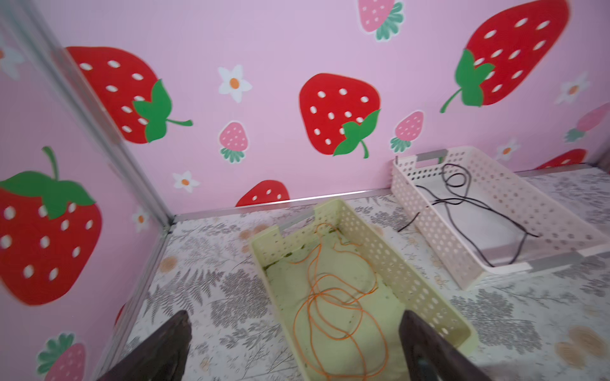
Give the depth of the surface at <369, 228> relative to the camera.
38.4 cm

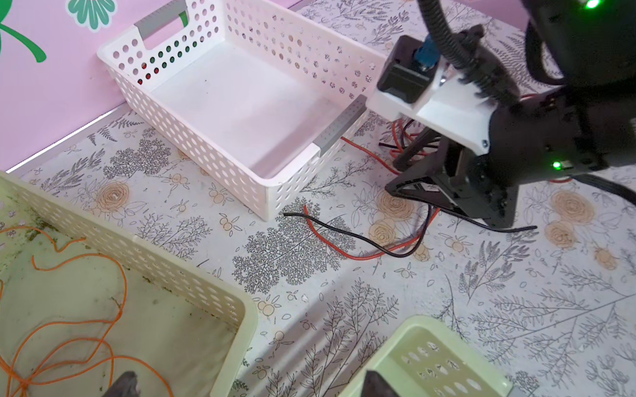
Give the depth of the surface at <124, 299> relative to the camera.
28.4 cm

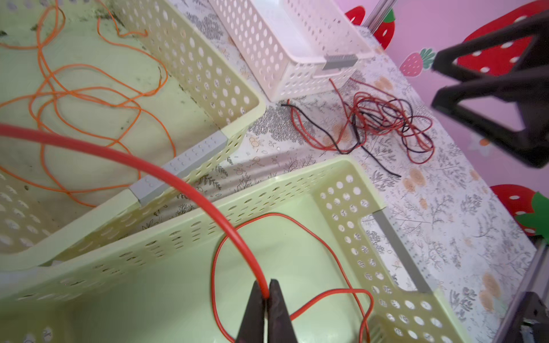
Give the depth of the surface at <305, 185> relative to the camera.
22.4 cm

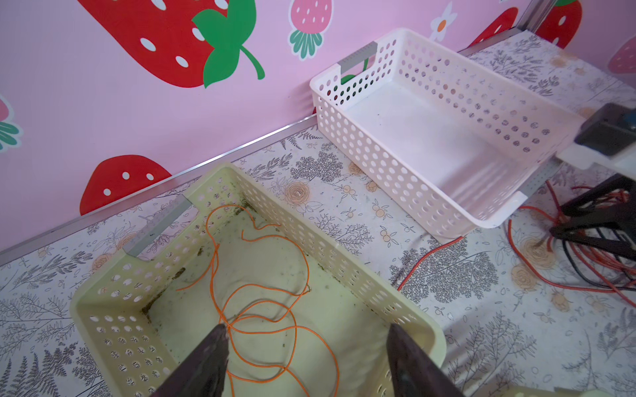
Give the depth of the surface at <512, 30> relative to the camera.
51.8 cm

